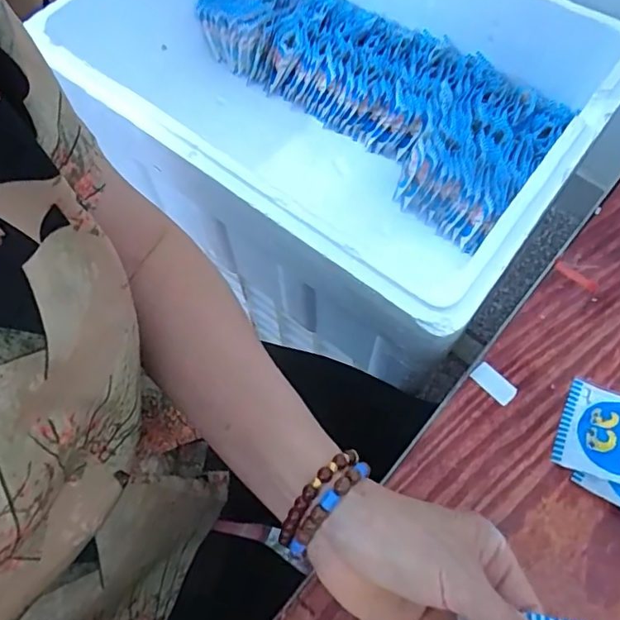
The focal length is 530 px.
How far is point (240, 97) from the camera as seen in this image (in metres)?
0.789

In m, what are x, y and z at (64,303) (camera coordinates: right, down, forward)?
(-0.114, -0.004, 0.246)

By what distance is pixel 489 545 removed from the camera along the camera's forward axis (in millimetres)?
295

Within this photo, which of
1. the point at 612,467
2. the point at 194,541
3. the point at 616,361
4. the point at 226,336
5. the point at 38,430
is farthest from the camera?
the point at 194,541

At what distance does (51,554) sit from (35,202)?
210 mm

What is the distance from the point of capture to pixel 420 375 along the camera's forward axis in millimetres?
529

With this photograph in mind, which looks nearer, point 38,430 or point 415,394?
point 38,430

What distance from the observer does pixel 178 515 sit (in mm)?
448

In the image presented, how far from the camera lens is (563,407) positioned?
1.325 feet

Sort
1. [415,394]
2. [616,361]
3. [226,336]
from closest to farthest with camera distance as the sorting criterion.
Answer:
[226,336] < [616,361] < [415,394]

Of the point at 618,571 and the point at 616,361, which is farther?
the point at 616,361

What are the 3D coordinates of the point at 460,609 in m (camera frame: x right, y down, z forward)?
(0.071, 0.140, 0.271)

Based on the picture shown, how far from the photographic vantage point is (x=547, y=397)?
40.9 centimetres

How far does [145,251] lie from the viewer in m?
0.346

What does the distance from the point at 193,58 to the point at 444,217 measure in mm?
444

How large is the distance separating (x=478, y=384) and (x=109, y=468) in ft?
0.870

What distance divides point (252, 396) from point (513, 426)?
202 millimetres

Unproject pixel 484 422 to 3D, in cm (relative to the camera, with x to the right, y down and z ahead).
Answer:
(12.8, 8.0, 40.4)

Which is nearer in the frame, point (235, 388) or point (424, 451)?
point (235, 388)

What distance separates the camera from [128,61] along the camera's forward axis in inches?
26.98

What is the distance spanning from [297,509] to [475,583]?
0.092m

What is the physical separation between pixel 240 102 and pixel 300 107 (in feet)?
0.318

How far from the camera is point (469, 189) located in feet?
1.962
